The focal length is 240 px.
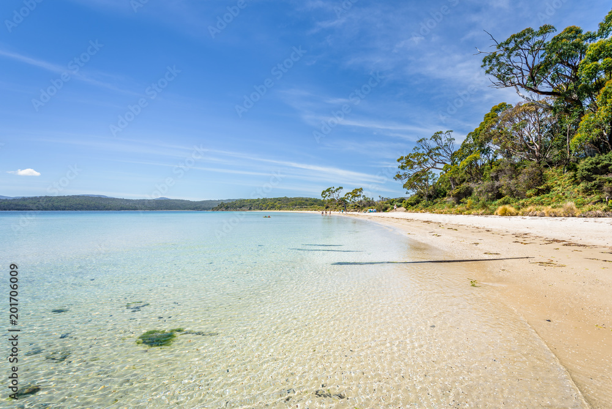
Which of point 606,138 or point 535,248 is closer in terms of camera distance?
point 535,248

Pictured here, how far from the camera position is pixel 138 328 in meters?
4.02

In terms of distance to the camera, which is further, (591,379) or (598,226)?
(598,226)

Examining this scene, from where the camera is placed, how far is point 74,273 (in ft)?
25.1

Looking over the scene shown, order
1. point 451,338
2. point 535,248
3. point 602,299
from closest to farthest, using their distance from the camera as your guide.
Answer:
point 451,338 → point 602,299 → point 535,248

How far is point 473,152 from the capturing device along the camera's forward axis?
35.6m

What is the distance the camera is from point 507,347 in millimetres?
3139

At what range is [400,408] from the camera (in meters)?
2.23

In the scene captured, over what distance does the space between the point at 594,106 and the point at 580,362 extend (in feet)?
88.7

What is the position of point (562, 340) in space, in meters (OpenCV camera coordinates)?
(3.49, 1.84, 3.21)

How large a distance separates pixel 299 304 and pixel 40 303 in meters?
5.67

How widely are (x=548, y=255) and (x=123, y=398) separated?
38.1 ft

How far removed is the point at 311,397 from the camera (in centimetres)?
243

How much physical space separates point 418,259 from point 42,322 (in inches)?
397

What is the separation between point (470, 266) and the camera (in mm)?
7496

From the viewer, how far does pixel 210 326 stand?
4.08 m

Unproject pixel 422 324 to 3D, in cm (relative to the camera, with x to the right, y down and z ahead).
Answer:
(192, 197, 388)

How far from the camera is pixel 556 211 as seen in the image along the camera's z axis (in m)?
15.0

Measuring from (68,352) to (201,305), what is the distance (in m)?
1.99

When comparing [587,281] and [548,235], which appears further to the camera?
[548,235]

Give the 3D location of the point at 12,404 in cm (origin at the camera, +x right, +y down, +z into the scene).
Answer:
(-296, 202, 238)

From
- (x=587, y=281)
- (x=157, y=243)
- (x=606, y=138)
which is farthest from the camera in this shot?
(x=606, y=138)

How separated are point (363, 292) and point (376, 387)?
3.06 meters
